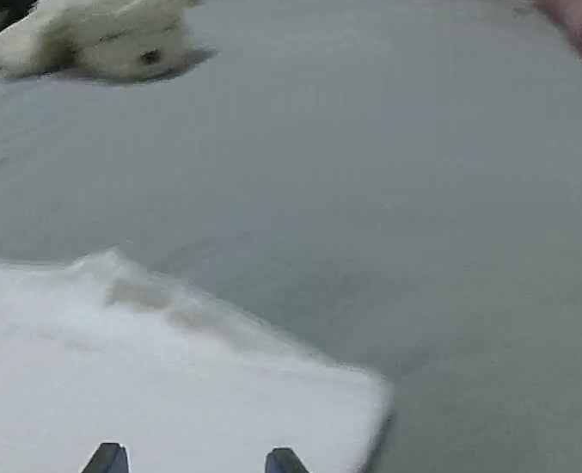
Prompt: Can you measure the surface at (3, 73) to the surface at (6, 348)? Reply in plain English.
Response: 0.528 m

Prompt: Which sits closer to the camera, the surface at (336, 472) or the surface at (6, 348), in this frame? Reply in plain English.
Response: The surface at (336, 472) is closest.

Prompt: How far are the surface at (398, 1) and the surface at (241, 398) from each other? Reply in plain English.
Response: Around 1.126 m.

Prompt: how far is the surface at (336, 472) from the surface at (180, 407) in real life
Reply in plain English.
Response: They're about 0.060 m apart.

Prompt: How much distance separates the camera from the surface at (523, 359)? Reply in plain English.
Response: I'd say 0.259 m.

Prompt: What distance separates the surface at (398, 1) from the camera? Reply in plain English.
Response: I'd estimate 1.192 m.

